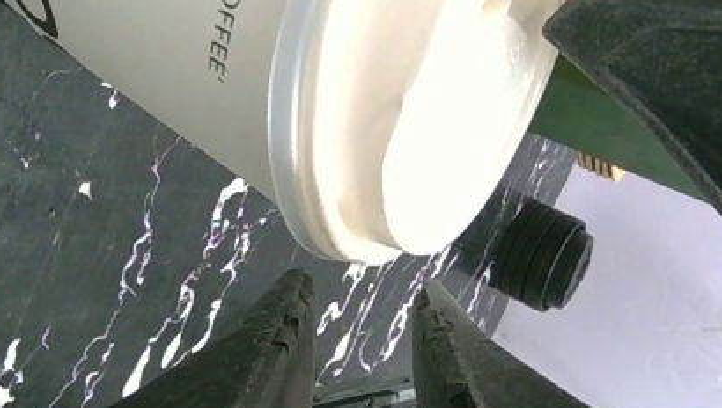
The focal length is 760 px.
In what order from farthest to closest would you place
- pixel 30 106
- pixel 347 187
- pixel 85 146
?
pixel 85 146 > pixel 30 106 > pixel 347 187

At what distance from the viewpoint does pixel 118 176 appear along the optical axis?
247 mm

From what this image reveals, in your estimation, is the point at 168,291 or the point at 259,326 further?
the point at 168,291

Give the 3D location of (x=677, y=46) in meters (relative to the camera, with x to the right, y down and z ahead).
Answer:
(0.056, -0.028, 0.133)

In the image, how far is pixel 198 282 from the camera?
30.9cm

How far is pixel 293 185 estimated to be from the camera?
4.86 inches

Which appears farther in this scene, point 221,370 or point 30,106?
point 30,106

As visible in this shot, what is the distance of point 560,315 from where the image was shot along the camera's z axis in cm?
78.9

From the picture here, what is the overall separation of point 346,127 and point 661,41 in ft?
0.196

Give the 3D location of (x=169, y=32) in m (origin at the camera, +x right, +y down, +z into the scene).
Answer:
(-0.033, -0.030, 0.133)

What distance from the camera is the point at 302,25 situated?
11.2cm

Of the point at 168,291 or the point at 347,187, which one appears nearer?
the point at 347,187

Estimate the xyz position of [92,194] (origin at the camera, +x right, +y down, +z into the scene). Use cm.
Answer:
(-8.5, -0.3, 24.2)

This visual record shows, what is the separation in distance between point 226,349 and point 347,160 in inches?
1.43

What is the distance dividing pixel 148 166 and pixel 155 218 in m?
0.023

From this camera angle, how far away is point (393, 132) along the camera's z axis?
11.7cm

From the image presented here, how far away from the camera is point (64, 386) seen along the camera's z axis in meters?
0.268

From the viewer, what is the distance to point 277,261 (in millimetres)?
355

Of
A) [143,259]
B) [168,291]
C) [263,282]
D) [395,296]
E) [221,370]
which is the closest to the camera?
[221,370]

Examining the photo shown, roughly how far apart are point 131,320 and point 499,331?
58.5cm

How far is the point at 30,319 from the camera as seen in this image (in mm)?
242

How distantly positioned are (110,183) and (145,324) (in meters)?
0.070

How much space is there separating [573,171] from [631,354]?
19.5 cm
